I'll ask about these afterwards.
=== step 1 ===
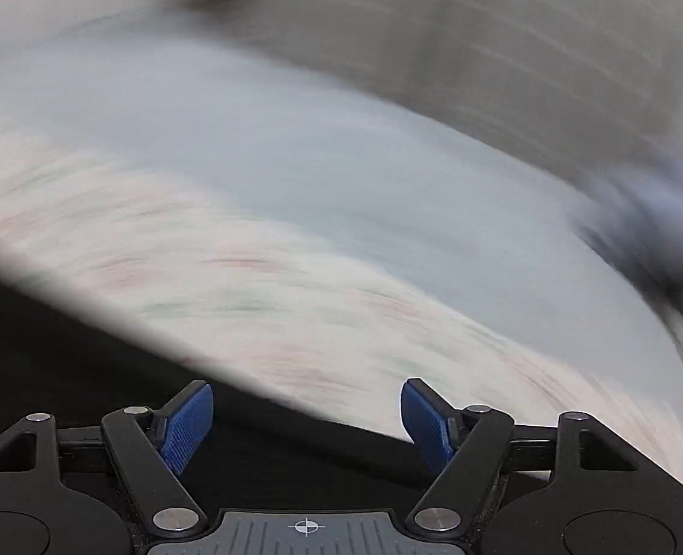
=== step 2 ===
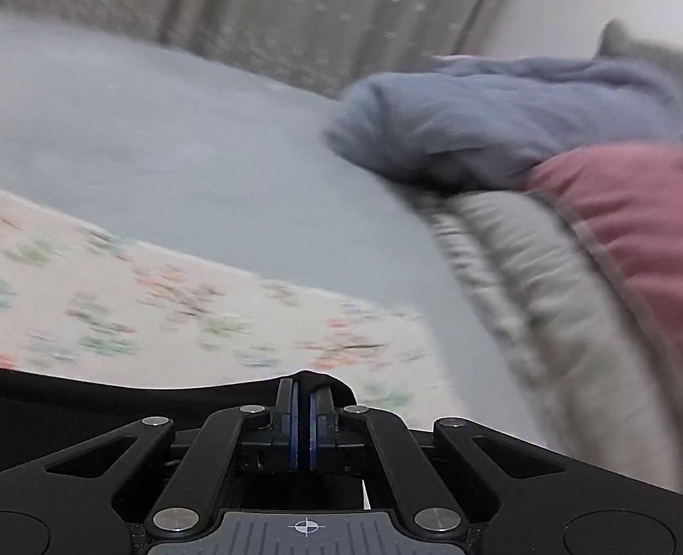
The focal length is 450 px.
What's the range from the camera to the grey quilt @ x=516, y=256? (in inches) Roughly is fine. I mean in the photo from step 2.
Approximately 16 in.
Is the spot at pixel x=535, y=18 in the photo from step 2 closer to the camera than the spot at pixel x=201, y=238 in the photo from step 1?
No.
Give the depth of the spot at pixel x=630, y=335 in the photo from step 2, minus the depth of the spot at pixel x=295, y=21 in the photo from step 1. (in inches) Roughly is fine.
-60 in.
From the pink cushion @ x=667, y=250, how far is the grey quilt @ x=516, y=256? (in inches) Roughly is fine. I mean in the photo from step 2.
Approximately 7 in.
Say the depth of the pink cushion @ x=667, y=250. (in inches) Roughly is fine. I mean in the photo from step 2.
Approximately 10 in.
